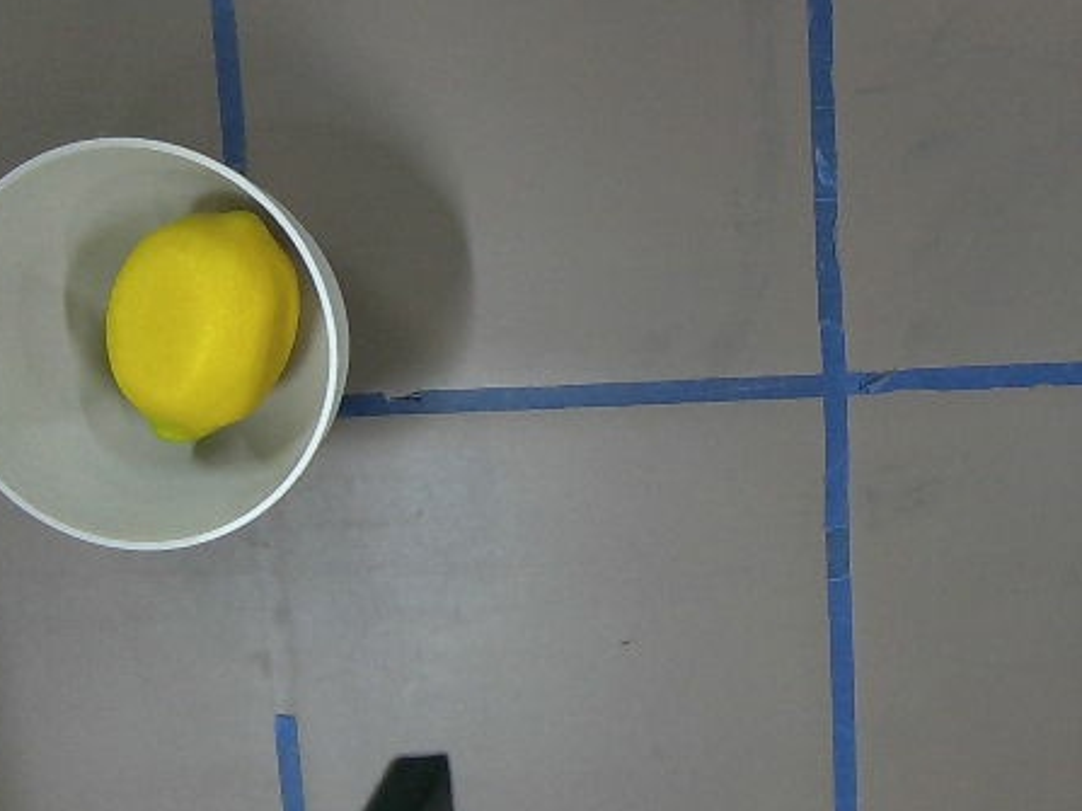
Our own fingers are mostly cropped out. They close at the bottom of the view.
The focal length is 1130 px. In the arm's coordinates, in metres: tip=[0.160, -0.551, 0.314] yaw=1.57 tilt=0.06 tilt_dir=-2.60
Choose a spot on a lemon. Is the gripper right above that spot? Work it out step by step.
Lemon: pixel (206, 301)
Going straight down, the gripper lands at: (757, 455)
Gap right in the image: about -0.206 m
Gap up in the image: about 0.070 m
Image right, in the arm's axes = (cos(yaw), sin(yaw)) = (cos(1.57), sin(1.57)) = (0.001, 1.000)
Image up, in the arm's axes = (-sin(yaw), cos(yaw)) = (-1.000, 0.001)
Move = gap right * image right + gap up * image up = -0.206 * (0.001, 1.000) + 0.070 * (-1.000, 0.001) = (-0.070, -0.206) m
Target = tip + move = (0.160, -0.551) + (-0.070, -0.206) = (0.090, -0.757) m
Length of the move = sqrt((-0.070)^2 + (-0.206)^2) = 0.218 m
Lined up (within 0.02 m)? 0.218 >= 0.02, so no
